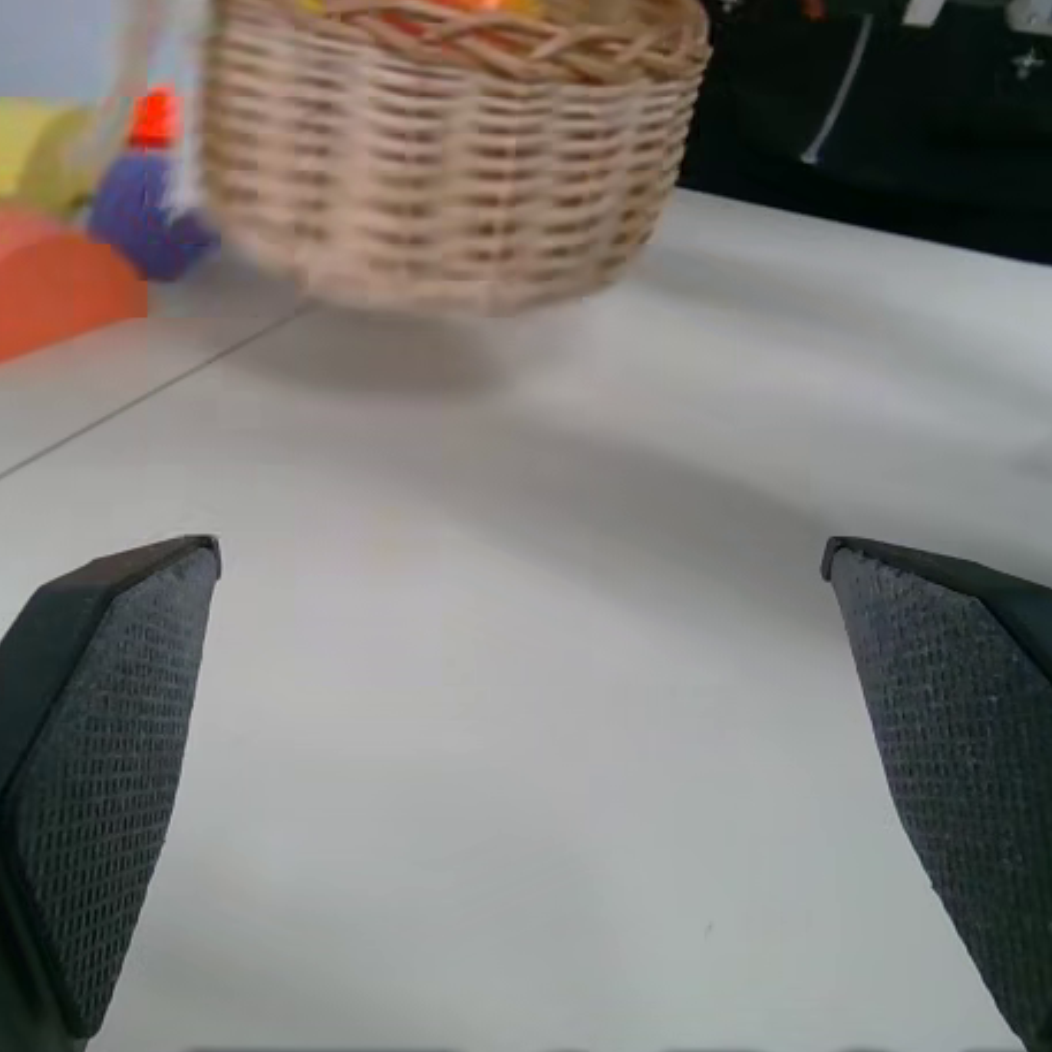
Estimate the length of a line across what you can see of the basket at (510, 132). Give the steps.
True span ≈ 15.8 cm
Opposite edges: (199, 132), (687, 132)
Span in pixels = 687 - 199 = 488 px
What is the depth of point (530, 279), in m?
0.29
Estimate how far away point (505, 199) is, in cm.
27.6
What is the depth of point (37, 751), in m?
0.06
